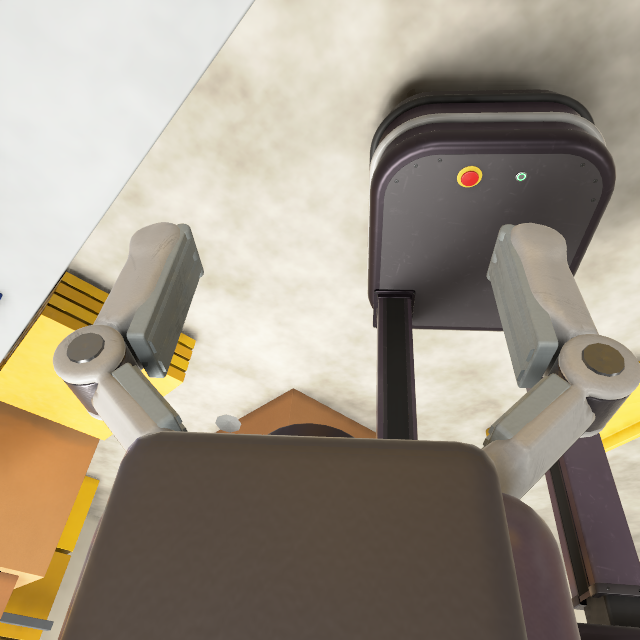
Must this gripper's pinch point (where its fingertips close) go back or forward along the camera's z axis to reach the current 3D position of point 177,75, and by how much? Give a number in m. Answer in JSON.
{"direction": "forward", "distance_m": 0.164}

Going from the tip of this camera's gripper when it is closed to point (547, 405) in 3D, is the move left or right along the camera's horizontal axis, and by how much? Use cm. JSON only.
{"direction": "right", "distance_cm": 3.2}

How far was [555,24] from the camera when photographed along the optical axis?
3.263 feet

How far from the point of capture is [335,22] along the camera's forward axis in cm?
102.4

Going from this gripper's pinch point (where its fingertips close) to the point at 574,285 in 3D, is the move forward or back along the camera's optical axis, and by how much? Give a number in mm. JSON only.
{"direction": "back", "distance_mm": 22}

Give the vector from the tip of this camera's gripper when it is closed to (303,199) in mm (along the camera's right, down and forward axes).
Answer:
(-51, -316, 1249)

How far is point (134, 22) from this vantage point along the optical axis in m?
0.263

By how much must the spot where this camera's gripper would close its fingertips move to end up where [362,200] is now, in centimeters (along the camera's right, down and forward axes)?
(11.1, -31.0, 123.5)

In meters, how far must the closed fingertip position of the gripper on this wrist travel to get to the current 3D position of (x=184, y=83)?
0.221

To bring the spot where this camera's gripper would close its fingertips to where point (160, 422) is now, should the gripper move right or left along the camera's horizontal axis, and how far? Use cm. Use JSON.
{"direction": "left", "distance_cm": 3.2}

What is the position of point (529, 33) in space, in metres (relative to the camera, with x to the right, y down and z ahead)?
(0.428, -0.585, 1.011)

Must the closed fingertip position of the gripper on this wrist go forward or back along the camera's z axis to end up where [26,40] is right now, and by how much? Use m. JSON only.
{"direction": "forward", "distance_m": 0.156}

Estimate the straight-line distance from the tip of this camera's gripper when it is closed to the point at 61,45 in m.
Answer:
0.255

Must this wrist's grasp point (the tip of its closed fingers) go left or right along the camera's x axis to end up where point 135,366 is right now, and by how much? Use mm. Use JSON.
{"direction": "left", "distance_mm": 39}

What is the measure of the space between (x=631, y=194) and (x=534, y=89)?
0.438 m

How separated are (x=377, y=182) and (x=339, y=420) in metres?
1.414

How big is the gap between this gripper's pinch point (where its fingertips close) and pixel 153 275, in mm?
44

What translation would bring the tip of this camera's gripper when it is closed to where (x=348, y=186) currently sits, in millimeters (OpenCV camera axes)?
(71, -340, 1205)

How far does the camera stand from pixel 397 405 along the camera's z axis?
1.022m

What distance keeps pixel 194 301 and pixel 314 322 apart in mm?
428
